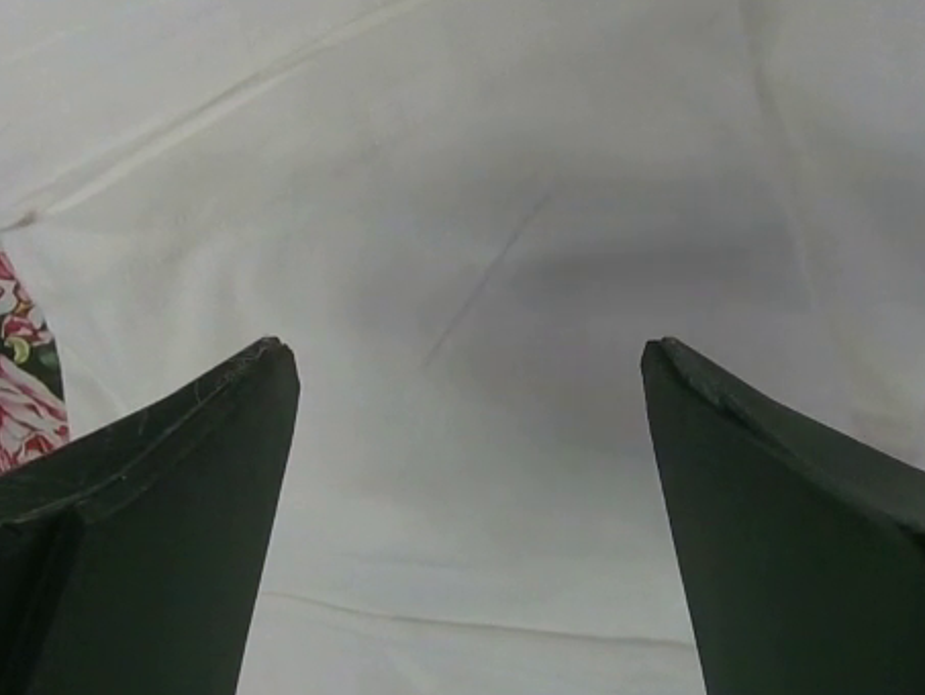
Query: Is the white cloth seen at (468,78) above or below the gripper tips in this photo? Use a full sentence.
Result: The white cloth seen at (468,78) appears above the gripper tips in the photo.
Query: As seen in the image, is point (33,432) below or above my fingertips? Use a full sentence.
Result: In the image, point (33,432) is below the fingertips.
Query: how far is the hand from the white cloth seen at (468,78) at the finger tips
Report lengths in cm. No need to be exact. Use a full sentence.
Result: The distance separating the white cloth seen at (468,78) from the fingertips is 7 cm.
